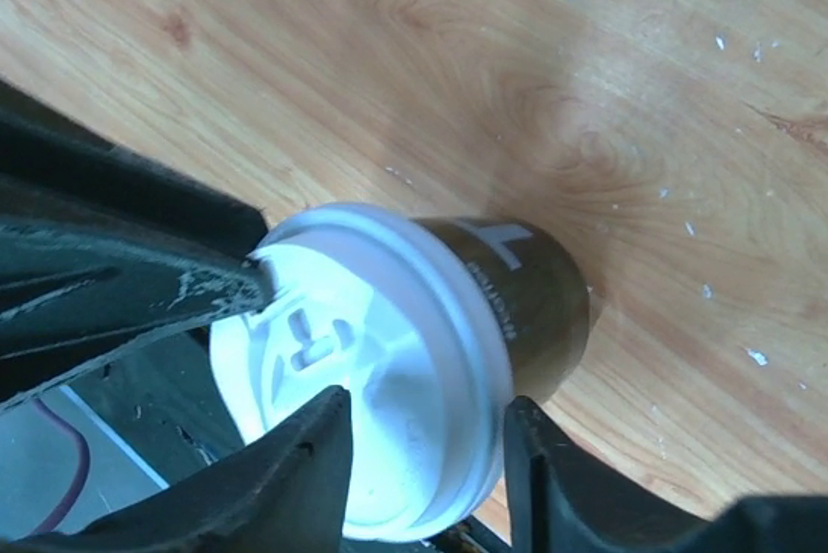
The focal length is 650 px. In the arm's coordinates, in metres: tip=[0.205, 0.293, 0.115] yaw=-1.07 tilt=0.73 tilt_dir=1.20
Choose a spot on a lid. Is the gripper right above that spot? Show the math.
Lid: pixel (392, 356)
Going straight down, the gripper lands at: (426, 400)
Gap right in the image: about -0.005 m
Gap up in the image: about 0.012 m
Image right, in the arm's axes = (cos(yaw), sin(yaw)) = (cos(-1.07), sin(-1.07)) = (0.480, -0.877)
Image up, in the arm's axes = (-sin(yaw), cos(yaw)) = (0.877, 0.480)
Move = gap right * image right + gap up * image up = -0.005 * (0.480, -0.877) + 0.012 * (0.877, 0.480) = (0.008, 0.010) m
Goal = tip + move = (0.205, 0.293) + (0.008, 0.010) = (0.213, 0.303) m
Length of the move = sqrt(0.008^2 + 0.010^2) = 0.013 m
Lined up (within 0.02 m)? 0.013 < 0.02, so yes
